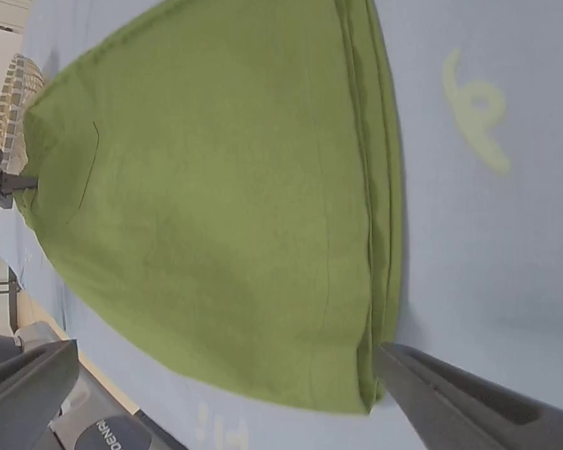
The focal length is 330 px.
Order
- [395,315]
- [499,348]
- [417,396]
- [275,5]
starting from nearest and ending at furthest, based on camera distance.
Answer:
[417,396], [499,348], [395,315], [275,5]

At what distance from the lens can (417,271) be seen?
13.4 centimetres

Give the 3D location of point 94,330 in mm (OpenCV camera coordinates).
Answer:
(-206, 125, 324)

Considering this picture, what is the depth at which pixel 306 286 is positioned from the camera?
0.537 ft

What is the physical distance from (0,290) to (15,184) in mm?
3362

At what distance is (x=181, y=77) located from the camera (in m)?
0.222

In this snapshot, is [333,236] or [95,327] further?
[95,327]

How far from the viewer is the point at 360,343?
146 mm

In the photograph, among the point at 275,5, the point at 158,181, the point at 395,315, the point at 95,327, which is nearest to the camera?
the point at 395,315

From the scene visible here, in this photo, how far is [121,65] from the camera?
0.888ft

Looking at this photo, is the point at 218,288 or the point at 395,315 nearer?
the point at 395,315

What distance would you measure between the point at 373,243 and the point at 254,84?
0.113m

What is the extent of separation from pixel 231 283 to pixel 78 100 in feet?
1.030

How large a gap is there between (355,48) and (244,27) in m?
0.082

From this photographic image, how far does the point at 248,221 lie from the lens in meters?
0.184

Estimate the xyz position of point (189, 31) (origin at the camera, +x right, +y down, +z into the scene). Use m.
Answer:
(-0.066, -0.148, 0.216)

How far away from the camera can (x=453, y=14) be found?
0.119m

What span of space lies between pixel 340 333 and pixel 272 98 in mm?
128

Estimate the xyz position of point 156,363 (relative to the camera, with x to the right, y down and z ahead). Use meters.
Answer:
(-0.098, 0.116, 0.246)

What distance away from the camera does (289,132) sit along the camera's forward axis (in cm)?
17.0

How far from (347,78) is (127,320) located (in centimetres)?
23.7

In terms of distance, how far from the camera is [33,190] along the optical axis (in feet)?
1.250

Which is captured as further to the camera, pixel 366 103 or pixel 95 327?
pixel 95 327
